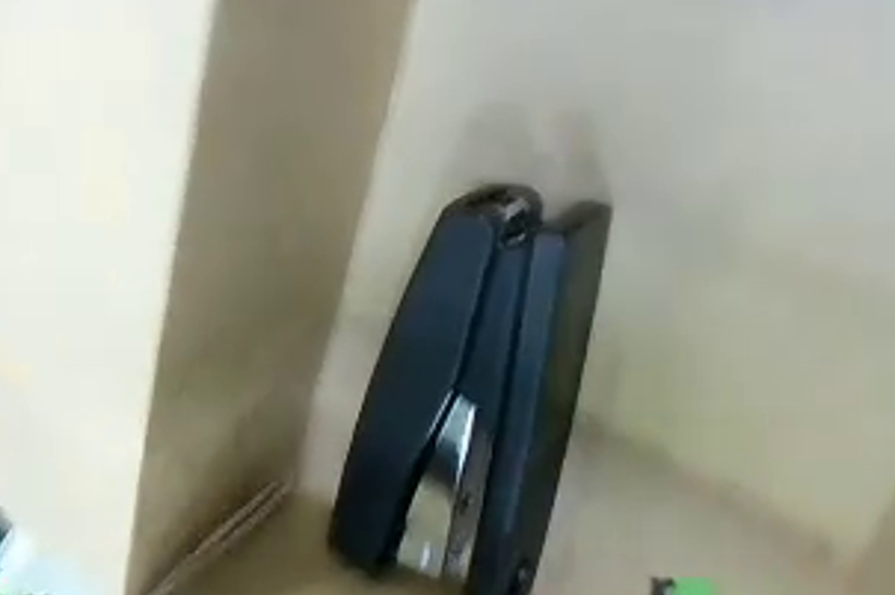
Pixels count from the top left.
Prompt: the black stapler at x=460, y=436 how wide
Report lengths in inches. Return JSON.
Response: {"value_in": 2.0}

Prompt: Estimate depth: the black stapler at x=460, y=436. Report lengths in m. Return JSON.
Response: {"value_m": 0.268}

